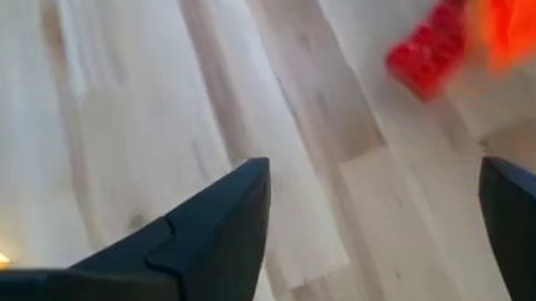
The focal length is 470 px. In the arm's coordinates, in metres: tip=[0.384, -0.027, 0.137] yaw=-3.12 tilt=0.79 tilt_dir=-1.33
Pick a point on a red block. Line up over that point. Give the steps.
Red block: at (426, 53)
Going straight down, the gripper lands at: (417, 244)
Offset right in the image ≈ 0.012 m
Offset up in the image ≈ 0.098 m
Image right, in the arm's axes = (cos(yaw), sin(yaw)) = (cos(-3.12), sin(-3.12)) = (-1.000, -0.022)
Image up, in the arm's axes = (-sin(yaw), cos(yaw)) = (0.022, -1.000)
Move = offset right × image right + offset up × image up = 0.012 × (-1.000, -0.022) + 0.098 × (0.022, -1.000) = (-0.010, -0.098) m
Target = tip + move = (0.384, -0.027) + (-0.010, -0.098) = (0.374, -0.125) m
Distance to move = √((-0.010)² + (-0.098)²) = 0.099 m
Already lined up (within 0.02 m)? 0.099 ≥ 0.02, so no
